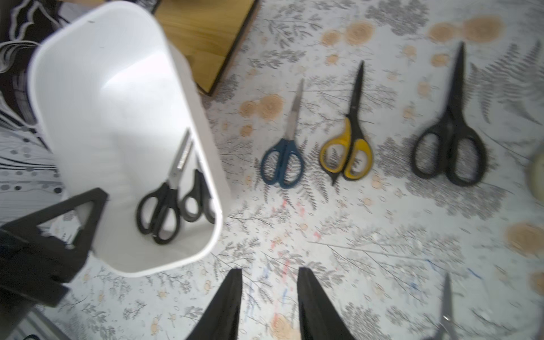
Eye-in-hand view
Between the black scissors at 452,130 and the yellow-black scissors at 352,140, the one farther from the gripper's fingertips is the black scissors.
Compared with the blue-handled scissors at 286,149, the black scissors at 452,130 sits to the right in the photo.
